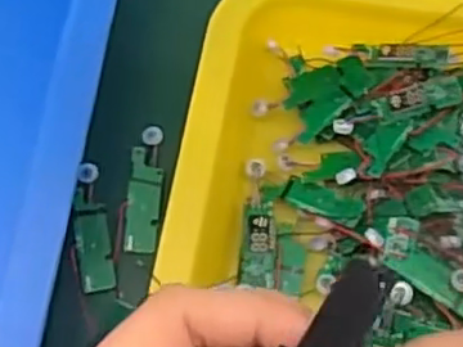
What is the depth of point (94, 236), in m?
0.313
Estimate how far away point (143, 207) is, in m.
0.319
